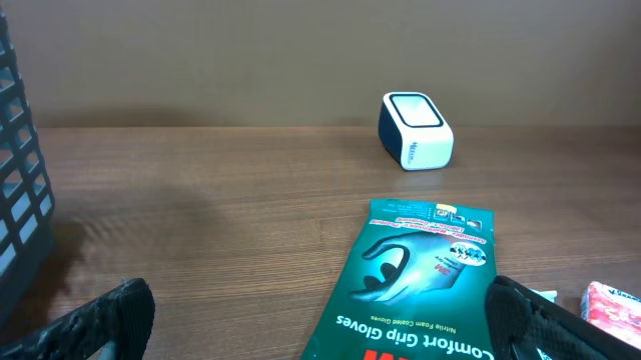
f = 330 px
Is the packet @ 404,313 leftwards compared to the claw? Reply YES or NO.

NO.

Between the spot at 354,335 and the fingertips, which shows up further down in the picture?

The spot at 354,335.

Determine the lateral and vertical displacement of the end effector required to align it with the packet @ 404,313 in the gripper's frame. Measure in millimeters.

Right by 65 millimeters and down by 135 millimeters.

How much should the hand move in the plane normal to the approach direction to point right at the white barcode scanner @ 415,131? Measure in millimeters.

Right by 136 millimeters and down by 73 millimeters.

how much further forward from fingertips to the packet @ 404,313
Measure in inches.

4.5 inches.

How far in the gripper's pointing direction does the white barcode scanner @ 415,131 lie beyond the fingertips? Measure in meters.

0.392 meters.

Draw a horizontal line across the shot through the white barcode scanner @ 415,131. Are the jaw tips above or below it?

Below.

